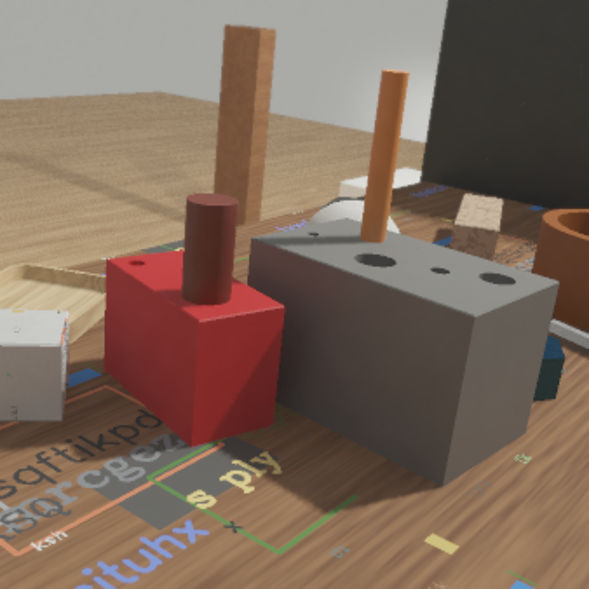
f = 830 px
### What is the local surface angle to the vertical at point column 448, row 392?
roughly 0 degrees

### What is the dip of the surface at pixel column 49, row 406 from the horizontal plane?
roughly 90 degrees

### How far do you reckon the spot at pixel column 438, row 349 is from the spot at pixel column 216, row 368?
roughly 8 centimetres

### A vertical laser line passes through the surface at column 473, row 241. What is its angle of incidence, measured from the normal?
roughly 90 degrees

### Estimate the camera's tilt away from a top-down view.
roughly 70 degrees

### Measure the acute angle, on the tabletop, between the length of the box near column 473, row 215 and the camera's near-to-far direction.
roughly 13 degrees

